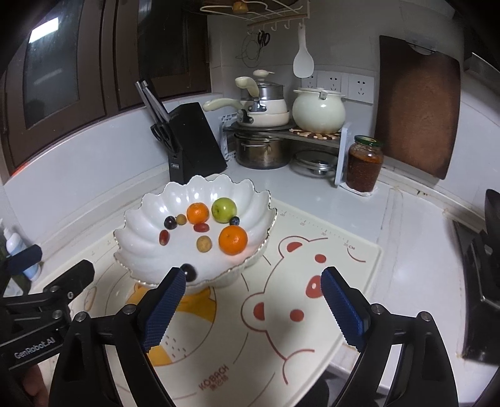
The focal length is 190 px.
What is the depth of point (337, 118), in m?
0.44
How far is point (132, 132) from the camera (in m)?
0.42
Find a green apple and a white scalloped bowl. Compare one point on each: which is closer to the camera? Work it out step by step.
Green apple: at (224, 207), depth: about 35.7 cm
White scalloped bowl: at (141, 253), depth: about 29.8 cm
Depths: 29.8 < 35.7
Answer: white scalloped bowl
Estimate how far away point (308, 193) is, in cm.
48.1
